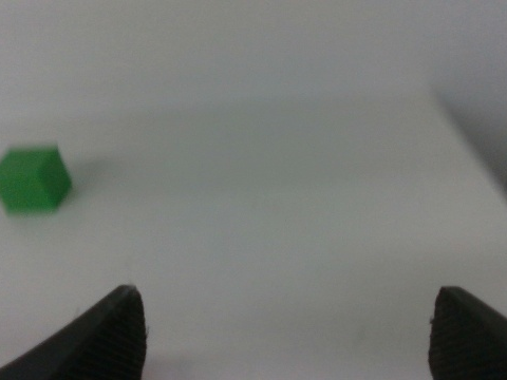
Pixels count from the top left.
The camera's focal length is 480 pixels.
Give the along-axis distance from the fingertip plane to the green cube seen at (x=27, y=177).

32.2 centimeters

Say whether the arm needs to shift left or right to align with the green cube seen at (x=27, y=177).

Left

